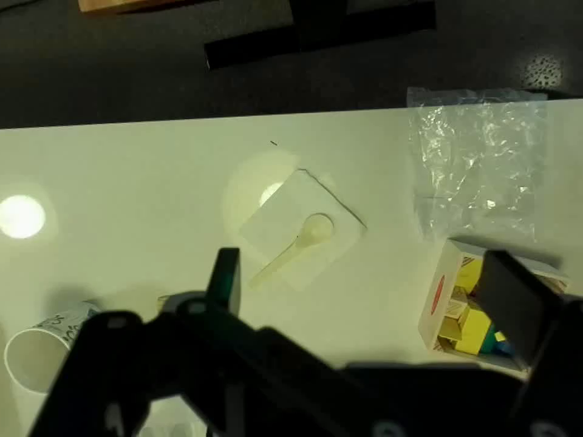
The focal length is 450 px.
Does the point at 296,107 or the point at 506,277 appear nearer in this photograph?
the point at 506,277

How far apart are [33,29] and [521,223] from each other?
1.431 metres

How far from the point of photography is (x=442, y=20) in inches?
49.85

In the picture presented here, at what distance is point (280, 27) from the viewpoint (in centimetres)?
128.4

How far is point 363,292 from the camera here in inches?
23.75

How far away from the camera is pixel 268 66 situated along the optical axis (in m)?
1.314

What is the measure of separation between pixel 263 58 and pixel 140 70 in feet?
1.228

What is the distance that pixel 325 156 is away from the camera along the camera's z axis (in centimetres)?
56.6

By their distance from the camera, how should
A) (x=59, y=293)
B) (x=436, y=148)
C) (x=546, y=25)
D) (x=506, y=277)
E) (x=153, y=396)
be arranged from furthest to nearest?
1. (x=546, y=25)
2. (x=59, y=293)
3. (x=436, y=148)
4. (x=506, y=277)
5. (x=153, y=396)

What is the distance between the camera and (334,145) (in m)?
0.562

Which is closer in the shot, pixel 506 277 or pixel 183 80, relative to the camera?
pixel 506 277

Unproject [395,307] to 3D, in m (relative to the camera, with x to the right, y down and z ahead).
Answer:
(0.139, 0.120, 0.606)

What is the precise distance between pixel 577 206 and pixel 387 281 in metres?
0.249

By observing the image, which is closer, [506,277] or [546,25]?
[506,277]

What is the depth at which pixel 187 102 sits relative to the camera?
1345 mm

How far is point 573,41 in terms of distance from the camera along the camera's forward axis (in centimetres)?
126.3

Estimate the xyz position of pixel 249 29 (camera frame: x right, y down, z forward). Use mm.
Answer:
(-121, -549, 1292)

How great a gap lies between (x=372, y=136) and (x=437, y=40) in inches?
34.70

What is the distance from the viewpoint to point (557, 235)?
57.3cm

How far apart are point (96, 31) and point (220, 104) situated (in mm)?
427

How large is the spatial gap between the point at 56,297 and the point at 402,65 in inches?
42.85

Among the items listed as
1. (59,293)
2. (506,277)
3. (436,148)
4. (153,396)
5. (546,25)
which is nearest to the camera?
(153,396)

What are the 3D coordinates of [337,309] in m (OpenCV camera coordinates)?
(0.062, 0.124, 0.611)
